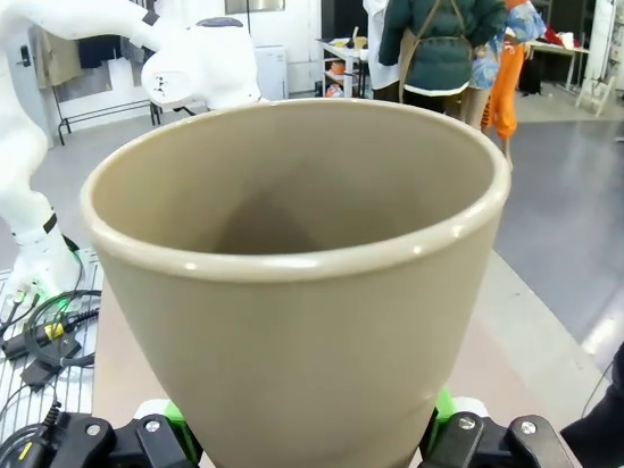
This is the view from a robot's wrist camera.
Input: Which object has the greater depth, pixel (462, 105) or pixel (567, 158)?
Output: pixel (567, 158)
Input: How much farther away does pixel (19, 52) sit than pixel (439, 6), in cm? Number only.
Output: 114
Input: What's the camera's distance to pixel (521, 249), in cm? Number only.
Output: 208
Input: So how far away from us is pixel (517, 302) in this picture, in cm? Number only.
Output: 177
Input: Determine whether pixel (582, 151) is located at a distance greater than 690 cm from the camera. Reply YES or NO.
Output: NO.
